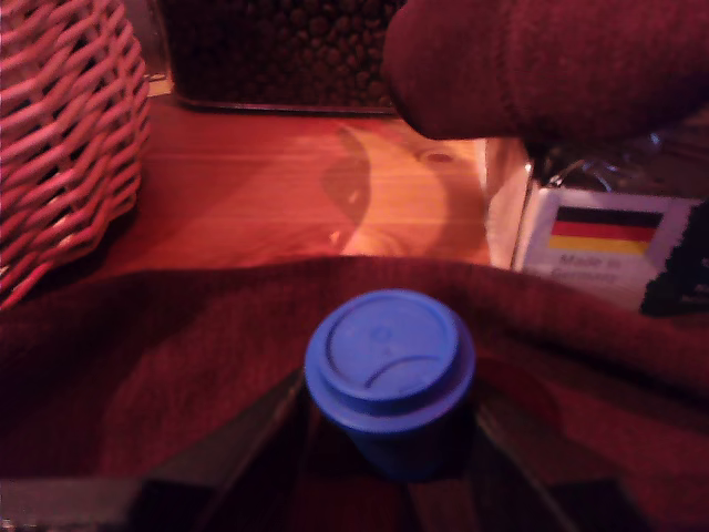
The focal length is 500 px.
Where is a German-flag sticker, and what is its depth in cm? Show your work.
Pixel: (582, 229)
Opposite edges: (553, 227), (653, 233)
Size in pixels = sqrt((653 - 553)^2 + (233 - 227)^2) = 100 px
Actual size: about 2.6 cm
Depth = focal length * actual size / size in pixels = 500 * 2.6 / 100 = 13.0 cm
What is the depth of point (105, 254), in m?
0.191
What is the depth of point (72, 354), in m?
0.134
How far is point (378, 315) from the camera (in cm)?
9.8
